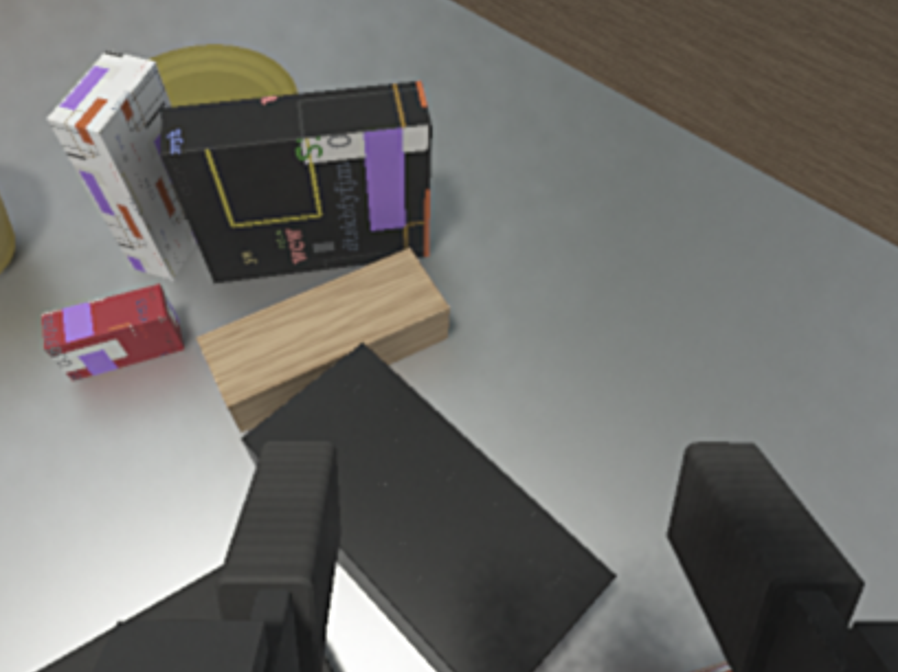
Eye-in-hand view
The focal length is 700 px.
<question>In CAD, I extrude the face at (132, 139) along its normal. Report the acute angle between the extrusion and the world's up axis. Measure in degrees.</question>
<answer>roughly 90°</answer>
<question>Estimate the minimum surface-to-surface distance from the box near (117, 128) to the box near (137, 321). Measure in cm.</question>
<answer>roughly 3.2 cm</answer>
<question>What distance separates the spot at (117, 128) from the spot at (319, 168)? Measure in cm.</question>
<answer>roughly 11.0 cm</answer>
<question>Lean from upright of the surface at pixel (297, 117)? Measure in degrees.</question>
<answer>roughly 90°</answer>
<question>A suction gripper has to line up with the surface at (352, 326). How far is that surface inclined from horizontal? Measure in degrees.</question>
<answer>roughly 0°</answer>
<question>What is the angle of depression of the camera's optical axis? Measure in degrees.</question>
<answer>roughly 58°</answer>
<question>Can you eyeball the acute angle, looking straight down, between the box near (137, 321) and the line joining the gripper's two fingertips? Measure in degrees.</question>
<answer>roughly 19°</answer>
